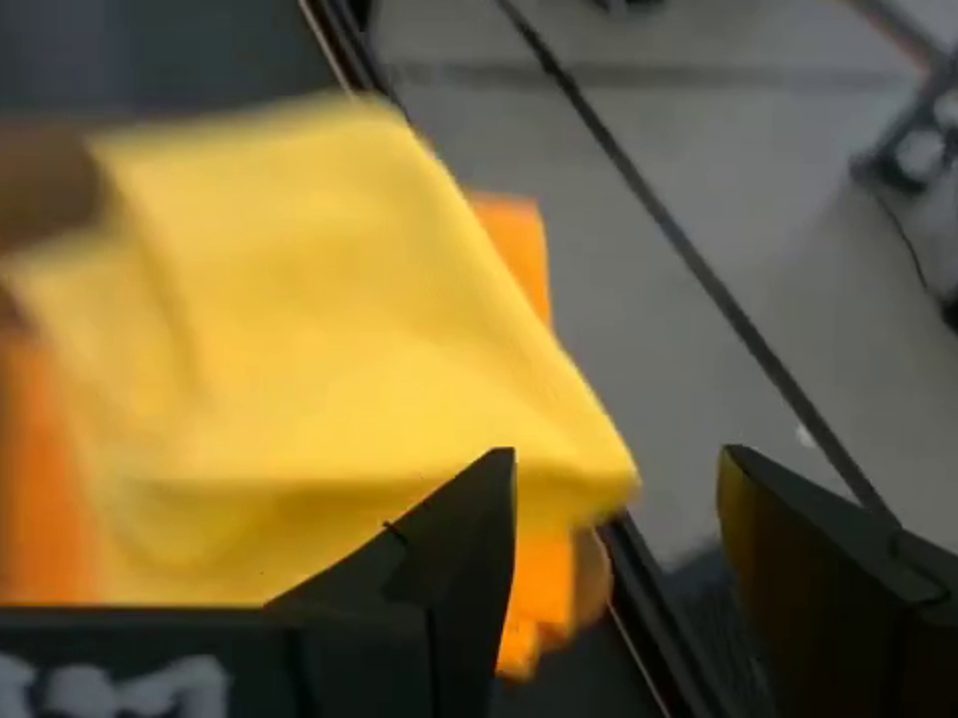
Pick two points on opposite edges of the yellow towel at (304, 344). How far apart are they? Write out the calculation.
True size ≈ 15.5 cm
Edge pixels: (72, 420), (511, 278)
Size in pixels = √((511 − 72)² + (420 − 278)²) = 461 px
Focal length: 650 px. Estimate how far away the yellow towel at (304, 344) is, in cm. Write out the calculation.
Distance from the camera = focal length × true size / size in pixels = 650 × 15.5 / 461 = 21.9 cm
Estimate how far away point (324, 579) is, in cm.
6.3
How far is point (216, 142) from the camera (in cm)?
25.7
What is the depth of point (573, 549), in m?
0.204
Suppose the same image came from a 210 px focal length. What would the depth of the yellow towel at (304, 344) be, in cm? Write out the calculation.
Distance from the camera = focal length × true size / size in pixels = 210 × 15.5 / 461 = 7.1 cm
